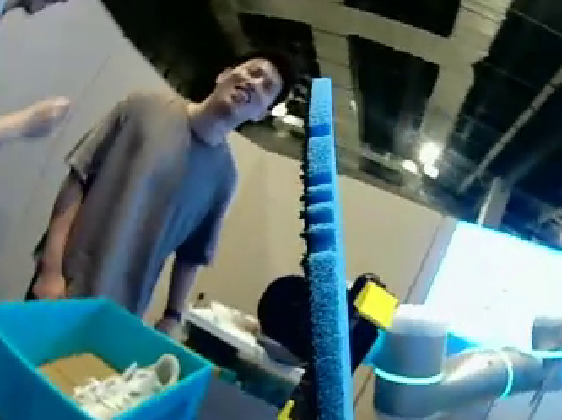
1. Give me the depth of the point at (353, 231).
8.0 feet
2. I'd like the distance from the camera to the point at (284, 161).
9.3 feet
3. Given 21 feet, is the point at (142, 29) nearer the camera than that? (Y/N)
Y
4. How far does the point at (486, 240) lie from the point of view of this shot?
5.9 feet
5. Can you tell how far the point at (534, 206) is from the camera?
15.2 feet
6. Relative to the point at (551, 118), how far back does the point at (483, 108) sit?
2.1 feet
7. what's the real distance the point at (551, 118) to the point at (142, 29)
16.9 feet
